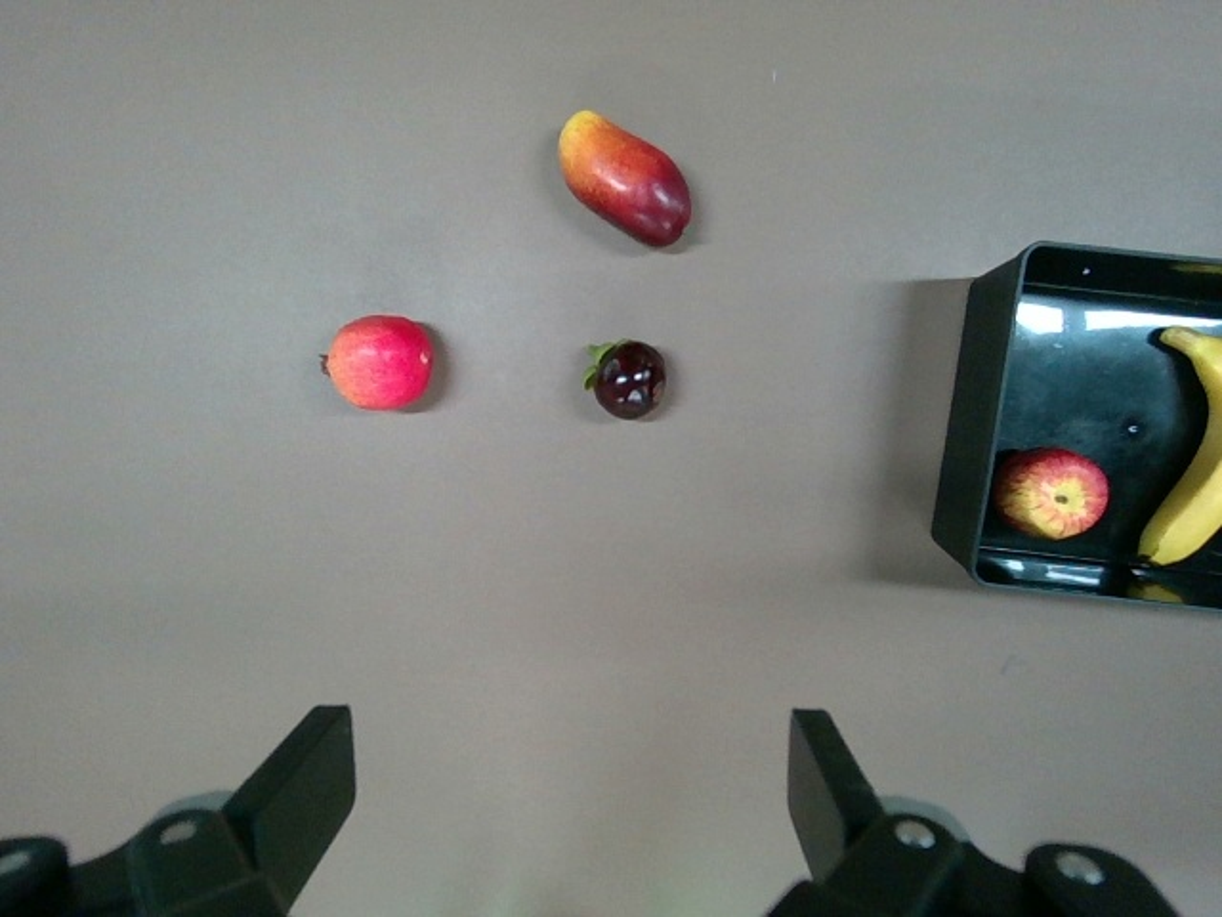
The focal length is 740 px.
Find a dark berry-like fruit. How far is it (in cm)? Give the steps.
Location: (625, 377)
Opposite edges: (587, 379), (665, 379)
Size in pixels = 665 - 587 = 78 px
Real size ≈ 6.2 cm
Depth = focal length × real size / size in pixels = 740 × 6.2 / 78 = 58.8 cm
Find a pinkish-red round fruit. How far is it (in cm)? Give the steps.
Location: (379, 358)
Opposite edges: (323, 362), (432, 362)
Size in pixels = 432 - 323 = 109 px
Real size ≈ 8.2 cm
Depth = focal length × real size / size in pixels = 740 × 8.2 / 109 = 55.7 cm
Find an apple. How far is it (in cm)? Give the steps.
Location: (1051, 491)
Opposite edges: (1042, 535), (1060, 447)
Size in pixels = √((1060 - 1042)² + (535 - 447)²) = 90 px
Real size ≈ 6.8 cm
Depth = focal length × real size / size in pixels = 740 × 6.8 / 90 = 55.9 cm
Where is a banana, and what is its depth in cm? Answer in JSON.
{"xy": [1186, 520], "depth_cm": 57.5}
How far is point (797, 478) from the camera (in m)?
0.624
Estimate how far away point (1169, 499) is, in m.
0.593
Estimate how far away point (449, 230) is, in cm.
61.0
